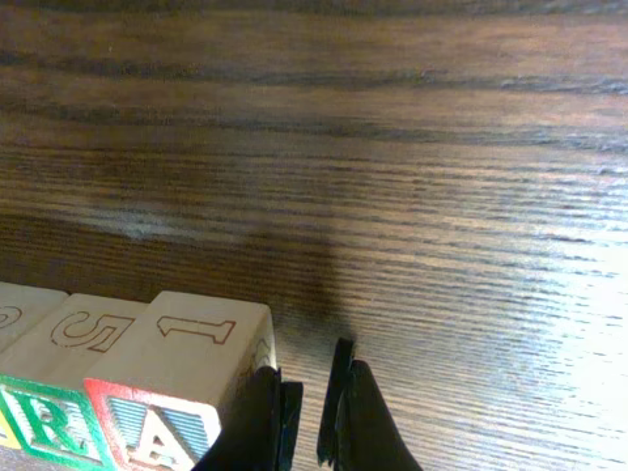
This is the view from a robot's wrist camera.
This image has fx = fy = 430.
Question: In the actual world, point x=134, y=130 is how far from the block near x=160, y=441 in meters?
Answer: About 0.065m apart.

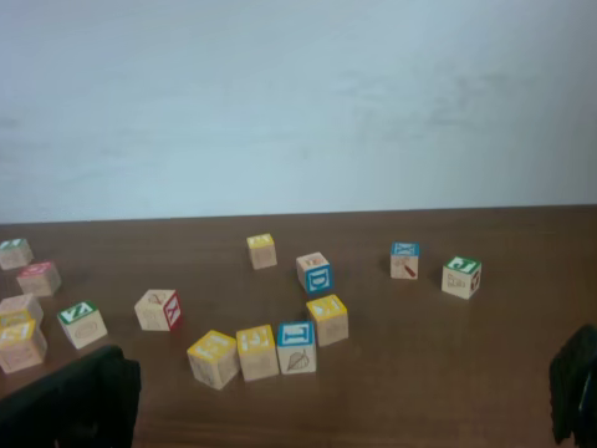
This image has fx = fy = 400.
Question: In the actual world, the white wall near x=304, y=101 is how far from point x=518, y=154 in meters?
Answer: About 0.319m apart.

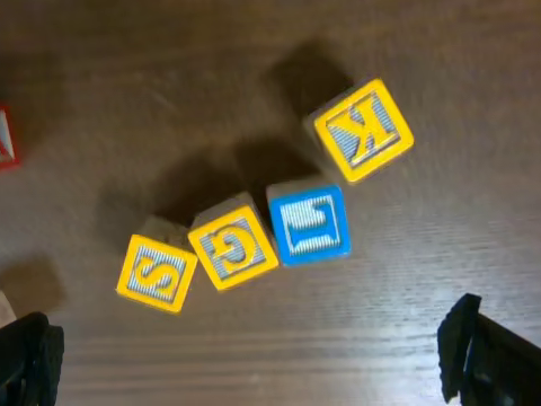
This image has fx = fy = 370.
Question: In the actual world, point x=250, y=319 is how far from the blue cube near x=309, y=226 in meters?
Answer: About 0.074m apart.

